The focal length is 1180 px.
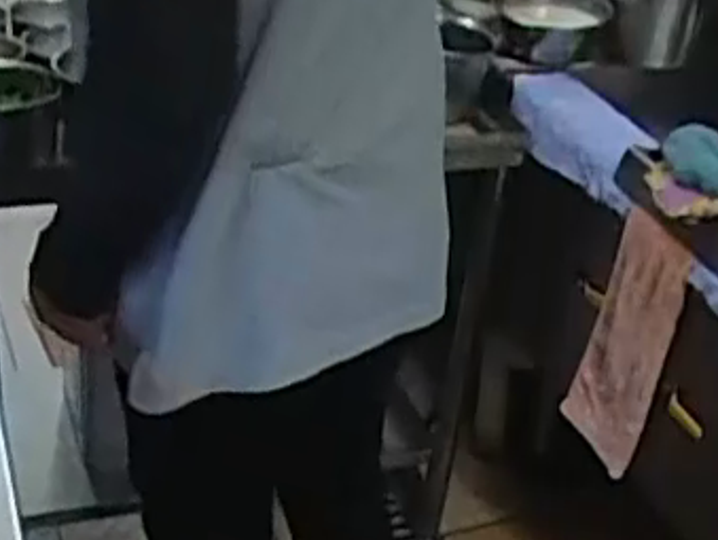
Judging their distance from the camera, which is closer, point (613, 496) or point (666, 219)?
point (666, 219)

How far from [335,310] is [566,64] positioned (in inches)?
30.13

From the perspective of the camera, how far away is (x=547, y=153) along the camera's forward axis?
1621 millimetres

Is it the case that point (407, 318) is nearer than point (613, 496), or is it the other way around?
point (407, 318)

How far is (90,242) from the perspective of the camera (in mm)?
986

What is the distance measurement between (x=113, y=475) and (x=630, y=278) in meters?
0.827

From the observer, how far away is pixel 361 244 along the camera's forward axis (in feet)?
3.372

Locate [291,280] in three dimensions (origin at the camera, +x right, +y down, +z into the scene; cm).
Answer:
(-5.8, 0.9, 101.6)

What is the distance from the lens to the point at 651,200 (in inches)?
54.05

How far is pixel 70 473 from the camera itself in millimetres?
1698

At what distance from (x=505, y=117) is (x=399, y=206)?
0.623 m

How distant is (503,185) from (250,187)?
721 mm

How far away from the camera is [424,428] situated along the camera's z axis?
6.485ft

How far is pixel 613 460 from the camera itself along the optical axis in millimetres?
1503

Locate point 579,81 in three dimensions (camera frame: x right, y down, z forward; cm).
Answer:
(30.5, -26.1, 167.1)

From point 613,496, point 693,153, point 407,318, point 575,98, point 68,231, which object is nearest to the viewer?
point 68,231

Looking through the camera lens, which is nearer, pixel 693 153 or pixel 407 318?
pixel 407 318

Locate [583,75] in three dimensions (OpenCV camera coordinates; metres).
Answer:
(0.310, -0.269, 1.670)

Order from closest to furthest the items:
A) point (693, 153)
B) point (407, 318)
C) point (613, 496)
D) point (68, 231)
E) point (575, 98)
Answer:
point (68, 231) < point (407, 318) < point (693, 153) < point (575, 98) < point (613, 496)

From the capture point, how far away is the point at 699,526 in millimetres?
1161

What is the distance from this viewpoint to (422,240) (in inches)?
42.77

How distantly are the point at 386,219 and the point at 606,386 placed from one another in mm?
571

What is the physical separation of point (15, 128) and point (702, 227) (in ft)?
2.576
